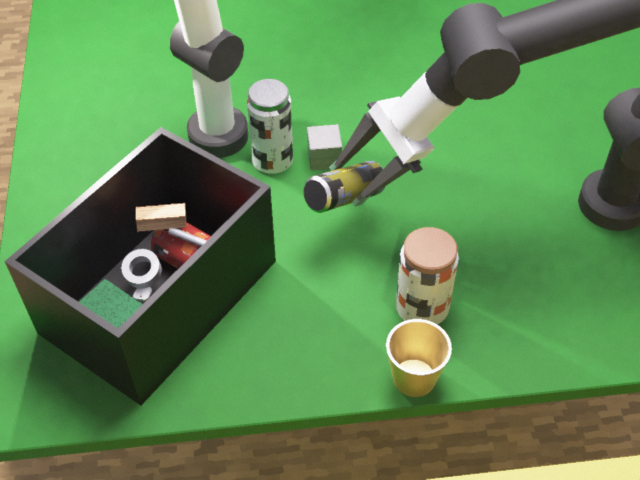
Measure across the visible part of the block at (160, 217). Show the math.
True size ≈ 6.8 cm
Edge pixels: (136, 219), (185, 215)
Apparent size = sqrt((185 - 136)^2 + (219 - 215)^2) = 49 px
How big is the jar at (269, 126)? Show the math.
True size ≈ 15.8 cm
Edge pixels: (267, 79), (272, 173)
Apparent size = sqrt((272 - 267)^2 + (173 - 79)^2) = 94 px
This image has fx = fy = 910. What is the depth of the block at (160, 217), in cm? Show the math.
Distance from the camera = focal length * true size / apparent size = 910 * 6.8 / 49 = 126.3 cm
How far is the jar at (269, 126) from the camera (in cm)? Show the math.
Distance from the camera = focal length * true size / apparent size = 910 * 15.8 / 94 = 153.0 cm
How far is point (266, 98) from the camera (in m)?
1.38
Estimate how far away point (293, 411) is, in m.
1.22
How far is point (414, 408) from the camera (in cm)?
122.7
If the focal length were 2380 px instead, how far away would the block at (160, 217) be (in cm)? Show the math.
Distance from the camera = focal length * true size / apparent size = 2380 * 6.8 / 49 = 330.3 cm
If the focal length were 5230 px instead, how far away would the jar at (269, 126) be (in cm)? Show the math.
Distance from the camera = focal length * true size / apparent size = 5230 * 15.8 / 94 = 879.1 cm
